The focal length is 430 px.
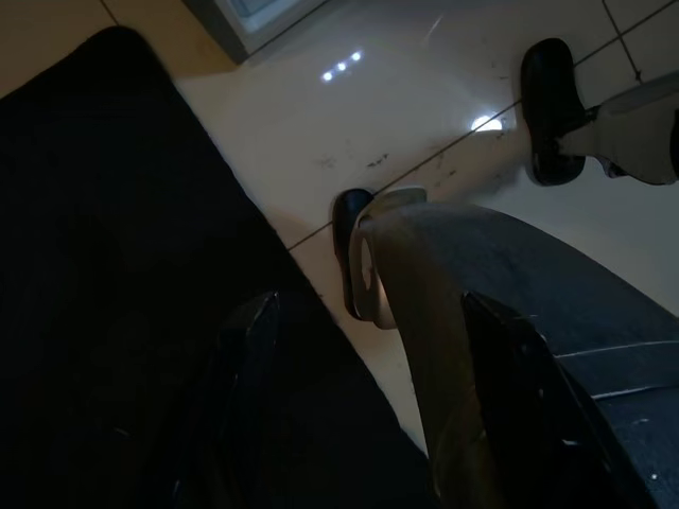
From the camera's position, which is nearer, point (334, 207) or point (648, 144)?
point (648, 144)

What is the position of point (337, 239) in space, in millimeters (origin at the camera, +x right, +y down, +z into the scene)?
(-2, -24, 602)

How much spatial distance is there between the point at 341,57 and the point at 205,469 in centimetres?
59.2

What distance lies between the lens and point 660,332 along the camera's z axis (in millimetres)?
129

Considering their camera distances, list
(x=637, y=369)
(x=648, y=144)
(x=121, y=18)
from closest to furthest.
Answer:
(x=637, y=369), (x=648, y=144), (x=121, y=18)

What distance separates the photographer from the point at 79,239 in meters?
0.60

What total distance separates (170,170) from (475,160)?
1.406 feet

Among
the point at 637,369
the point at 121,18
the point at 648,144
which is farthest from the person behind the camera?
the point at 121,18

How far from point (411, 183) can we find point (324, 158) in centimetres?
12.8

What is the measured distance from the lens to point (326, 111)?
587 mm

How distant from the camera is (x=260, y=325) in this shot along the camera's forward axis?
0.314 ft

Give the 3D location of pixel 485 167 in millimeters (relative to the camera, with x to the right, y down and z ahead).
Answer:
(208, -127, 608)

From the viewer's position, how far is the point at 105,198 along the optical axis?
59.2 cm

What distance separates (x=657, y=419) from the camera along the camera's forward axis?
10.2cm

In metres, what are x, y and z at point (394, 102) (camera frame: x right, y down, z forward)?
(0.076, -0.213, 0.589)

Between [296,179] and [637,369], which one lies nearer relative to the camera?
[637,369]

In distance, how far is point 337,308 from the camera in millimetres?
630

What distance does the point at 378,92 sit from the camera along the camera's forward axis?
586mm

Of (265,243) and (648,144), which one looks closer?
(648,144)

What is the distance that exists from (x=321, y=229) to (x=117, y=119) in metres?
0.32

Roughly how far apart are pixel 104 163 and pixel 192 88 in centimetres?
16.0

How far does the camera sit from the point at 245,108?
1.909 ft

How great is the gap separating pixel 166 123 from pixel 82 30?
0.519ft
